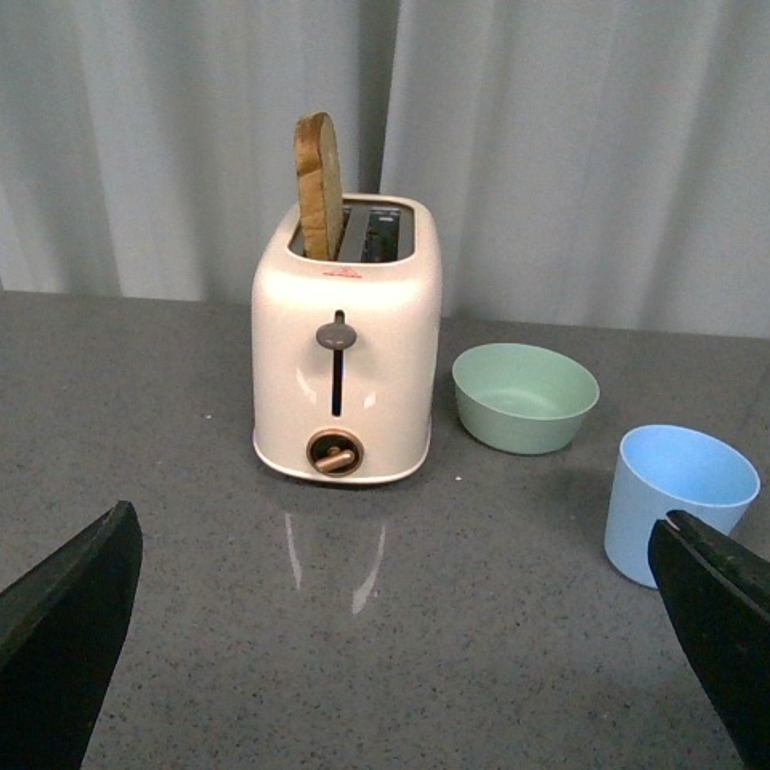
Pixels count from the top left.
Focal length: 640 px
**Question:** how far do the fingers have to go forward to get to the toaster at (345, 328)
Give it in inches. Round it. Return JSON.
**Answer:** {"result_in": 11}

